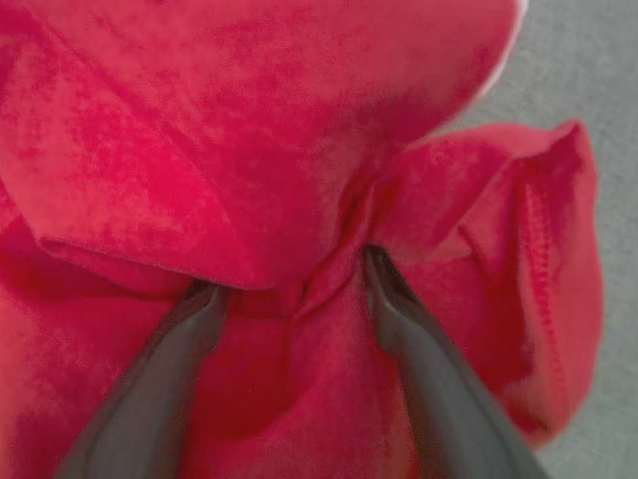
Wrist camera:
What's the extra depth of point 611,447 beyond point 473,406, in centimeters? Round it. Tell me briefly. Depth difference is 7 cm.
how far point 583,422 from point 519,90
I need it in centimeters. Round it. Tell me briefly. 12 cm or so.
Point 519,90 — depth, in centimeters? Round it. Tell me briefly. It's 10 cm away.
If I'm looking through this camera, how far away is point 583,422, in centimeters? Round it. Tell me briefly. Depth: 12 cm.
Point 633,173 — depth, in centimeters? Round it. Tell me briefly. I'd say 11 cm.
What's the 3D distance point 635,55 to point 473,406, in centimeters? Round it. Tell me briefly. The distance is about 13 cm.
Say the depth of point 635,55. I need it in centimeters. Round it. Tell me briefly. 11 cm or so.
